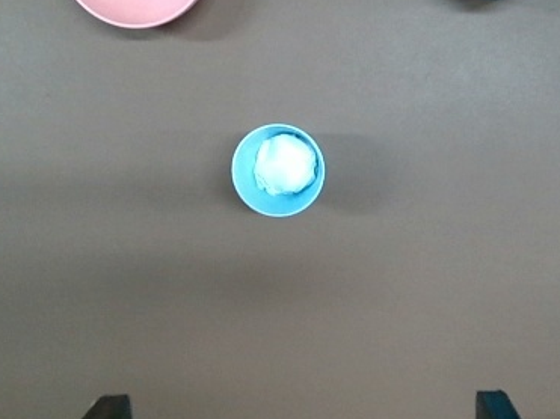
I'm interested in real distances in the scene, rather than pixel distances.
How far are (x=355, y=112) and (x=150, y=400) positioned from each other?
35.6 centimetres

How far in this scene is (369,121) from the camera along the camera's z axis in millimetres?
542

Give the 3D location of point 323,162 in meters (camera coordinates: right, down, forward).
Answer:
(0.043, -0.046, 0.554)

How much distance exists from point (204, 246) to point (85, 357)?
17.0 centimetres

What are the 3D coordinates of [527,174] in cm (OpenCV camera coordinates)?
(23.4, -3.4, 53.0)

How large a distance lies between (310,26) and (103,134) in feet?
0.729

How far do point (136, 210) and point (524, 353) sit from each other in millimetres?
406

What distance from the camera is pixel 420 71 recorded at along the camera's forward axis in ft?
1.732

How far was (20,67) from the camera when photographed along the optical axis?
57.4cm

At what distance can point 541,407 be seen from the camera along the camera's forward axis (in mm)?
568

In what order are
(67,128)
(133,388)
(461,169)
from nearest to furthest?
(461,169) < (67,128) < (133,388)

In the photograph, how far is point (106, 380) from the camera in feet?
2.028

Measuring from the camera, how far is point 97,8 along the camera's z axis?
50.9 cm

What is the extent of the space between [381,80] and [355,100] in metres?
0.030

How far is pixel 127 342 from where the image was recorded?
23.94 inches

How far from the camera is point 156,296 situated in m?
0.596

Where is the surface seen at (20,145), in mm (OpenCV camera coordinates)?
(-247, -62, 587)

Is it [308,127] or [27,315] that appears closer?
[308,127]

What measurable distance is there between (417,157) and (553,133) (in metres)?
0.129

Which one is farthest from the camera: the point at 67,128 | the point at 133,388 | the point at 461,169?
the point at 133,388

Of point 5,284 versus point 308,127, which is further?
point 5,284

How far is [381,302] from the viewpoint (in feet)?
1.867

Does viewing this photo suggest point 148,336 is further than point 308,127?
Yes
